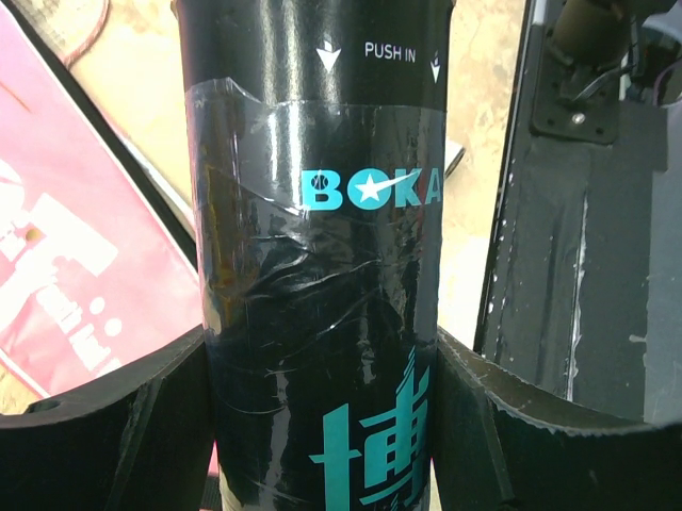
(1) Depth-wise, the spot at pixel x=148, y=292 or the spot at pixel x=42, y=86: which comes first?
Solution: The spot at pixel x=148, y=292
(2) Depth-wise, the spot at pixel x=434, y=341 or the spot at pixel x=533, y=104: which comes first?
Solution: The spot at pixel x=434, y=341
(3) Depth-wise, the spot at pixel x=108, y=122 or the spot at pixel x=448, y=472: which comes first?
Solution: The spot at pixel x=448, y=472
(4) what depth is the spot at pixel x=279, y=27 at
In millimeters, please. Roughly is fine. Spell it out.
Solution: Seventy-three millimetres
